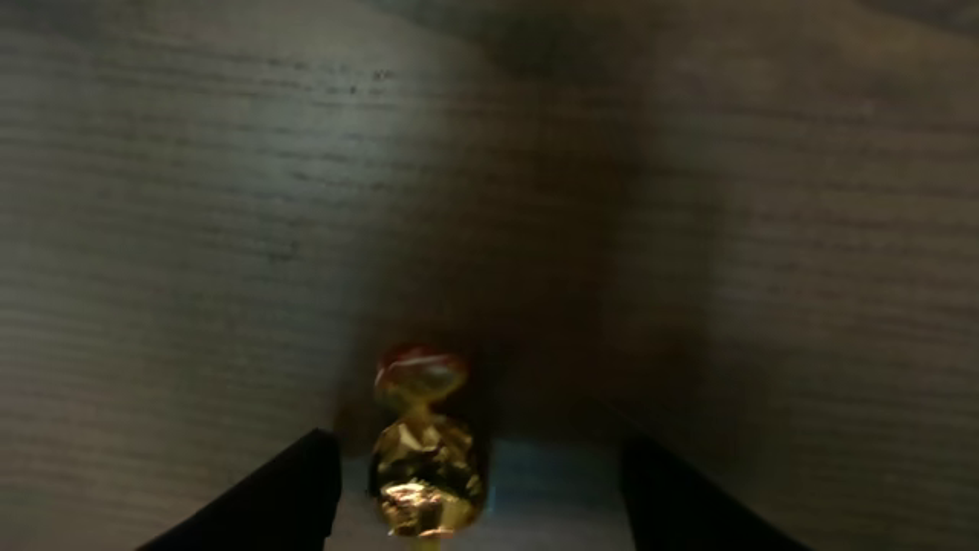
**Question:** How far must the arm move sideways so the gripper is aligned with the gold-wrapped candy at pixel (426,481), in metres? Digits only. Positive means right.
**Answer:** -0.011

